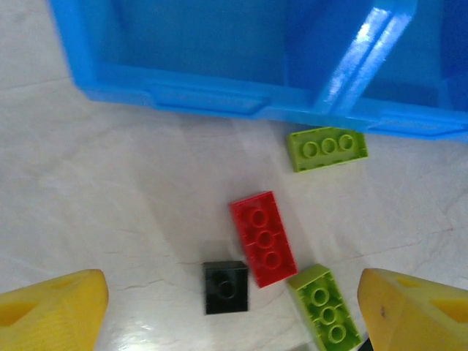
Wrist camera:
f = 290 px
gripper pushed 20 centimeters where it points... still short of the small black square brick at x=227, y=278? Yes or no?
no
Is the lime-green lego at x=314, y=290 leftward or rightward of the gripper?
right
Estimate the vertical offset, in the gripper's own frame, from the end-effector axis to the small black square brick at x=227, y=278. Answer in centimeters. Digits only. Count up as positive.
-8
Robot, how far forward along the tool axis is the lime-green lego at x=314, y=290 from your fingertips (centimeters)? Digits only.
9
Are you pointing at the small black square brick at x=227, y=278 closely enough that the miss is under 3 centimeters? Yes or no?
no
